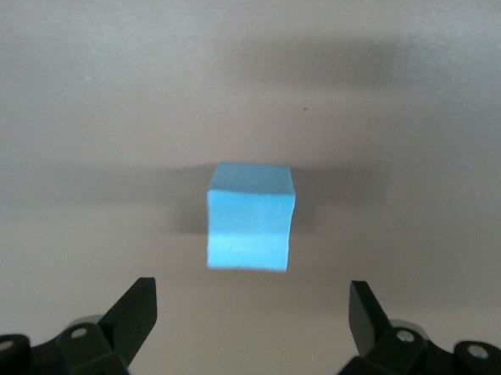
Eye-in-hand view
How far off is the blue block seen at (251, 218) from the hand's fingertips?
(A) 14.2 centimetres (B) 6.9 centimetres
B
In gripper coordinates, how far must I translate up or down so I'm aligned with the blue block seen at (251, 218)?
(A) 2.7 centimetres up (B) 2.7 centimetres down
A
